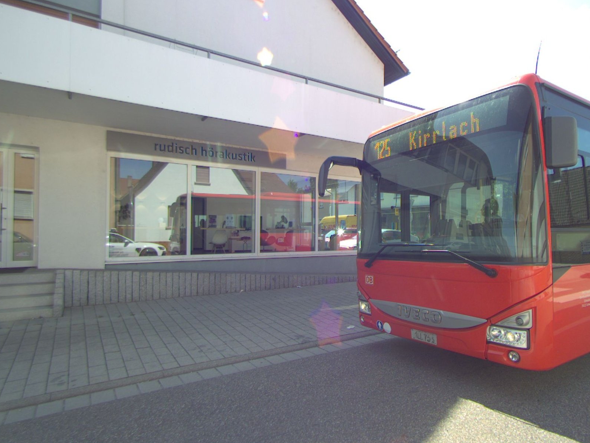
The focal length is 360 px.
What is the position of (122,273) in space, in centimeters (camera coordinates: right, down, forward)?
(-339, 99, 741)

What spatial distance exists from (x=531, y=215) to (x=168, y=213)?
12067mm

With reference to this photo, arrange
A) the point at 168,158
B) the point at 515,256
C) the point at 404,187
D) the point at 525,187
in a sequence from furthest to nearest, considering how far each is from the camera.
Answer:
1. the point at 168,158
2. the point at 404,187
3. the point at 525,187
4. the point at 515,256

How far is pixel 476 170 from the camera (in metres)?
3.67

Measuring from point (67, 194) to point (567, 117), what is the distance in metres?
8.58

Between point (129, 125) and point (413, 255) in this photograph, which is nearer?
point (413, 255)

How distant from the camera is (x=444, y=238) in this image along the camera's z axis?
3914 millimetres

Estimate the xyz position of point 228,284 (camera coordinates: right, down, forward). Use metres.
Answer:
(-1.53, 1.39, 8.48)

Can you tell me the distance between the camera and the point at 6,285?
659cm

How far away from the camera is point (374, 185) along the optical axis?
16.9ft

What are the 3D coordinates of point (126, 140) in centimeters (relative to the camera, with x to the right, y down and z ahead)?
(-373, -173, 835)

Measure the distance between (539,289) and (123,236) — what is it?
12320 millimetres

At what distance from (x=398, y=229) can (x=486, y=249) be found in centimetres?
230

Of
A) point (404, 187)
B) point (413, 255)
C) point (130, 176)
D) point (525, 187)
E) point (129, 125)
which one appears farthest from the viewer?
point (130, 176)

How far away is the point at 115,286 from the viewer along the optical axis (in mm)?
7373

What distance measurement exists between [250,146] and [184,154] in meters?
1.75

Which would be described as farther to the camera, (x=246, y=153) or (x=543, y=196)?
(x=246, y=153)

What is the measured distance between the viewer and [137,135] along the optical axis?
846cm

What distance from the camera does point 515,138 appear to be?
3.24m

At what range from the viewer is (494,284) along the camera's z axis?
327cm

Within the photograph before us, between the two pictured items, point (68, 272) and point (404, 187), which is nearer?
point (404, 187)

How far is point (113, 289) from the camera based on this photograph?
7.32 meters

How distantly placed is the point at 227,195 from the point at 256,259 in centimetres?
504
